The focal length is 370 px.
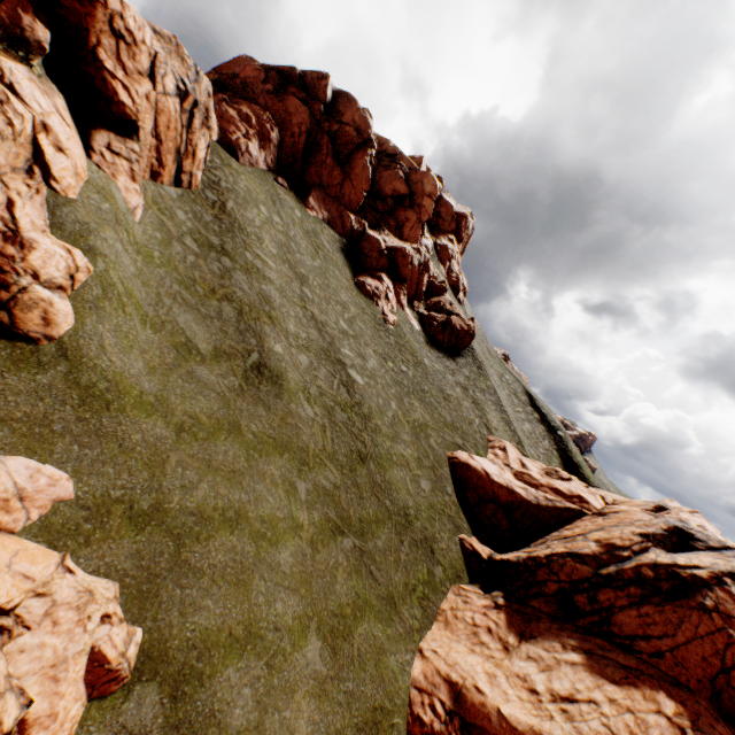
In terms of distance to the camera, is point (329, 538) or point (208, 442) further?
point (329, 538)

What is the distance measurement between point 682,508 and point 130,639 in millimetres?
29181

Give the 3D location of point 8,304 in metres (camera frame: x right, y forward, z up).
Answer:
(-9.10, 9.32, 1.59)

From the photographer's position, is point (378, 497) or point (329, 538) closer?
point (329, 538)

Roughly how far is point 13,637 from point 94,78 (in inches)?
720

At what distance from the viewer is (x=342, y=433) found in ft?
69.1

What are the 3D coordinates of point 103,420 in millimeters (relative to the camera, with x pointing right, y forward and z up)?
(-7699, 10734, -1560)

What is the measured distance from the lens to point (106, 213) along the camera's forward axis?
44.1ft

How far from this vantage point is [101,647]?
826 cm

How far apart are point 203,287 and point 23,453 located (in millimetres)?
10520

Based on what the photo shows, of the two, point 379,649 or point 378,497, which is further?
point 378,497

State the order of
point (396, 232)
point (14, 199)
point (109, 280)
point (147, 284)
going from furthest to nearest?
point (396, 232) > point (147, 284) > point (109, 280) > point (14, 199)

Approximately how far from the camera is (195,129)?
19.0 meters

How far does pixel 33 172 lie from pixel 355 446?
17.4 meters

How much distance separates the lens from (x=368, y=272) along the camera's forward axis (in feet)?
127

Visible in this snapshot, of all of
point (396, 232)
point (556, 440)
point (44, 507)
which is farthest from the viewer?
point (556, 440)

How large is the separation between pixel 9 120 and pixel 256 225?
14648 mm

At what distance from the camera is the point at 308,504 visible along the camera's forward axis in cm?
1659

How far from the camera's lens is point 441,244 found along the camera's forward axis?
60031 millimetres

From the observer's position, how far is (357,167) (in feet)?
129

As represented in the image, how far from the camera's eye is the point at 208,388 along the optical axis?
14922mm

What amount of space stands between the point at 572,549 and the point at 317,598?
44.1 ft

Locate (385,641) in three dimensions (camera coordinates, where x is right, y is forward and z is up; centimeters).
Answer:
(74, 1534, -1144)
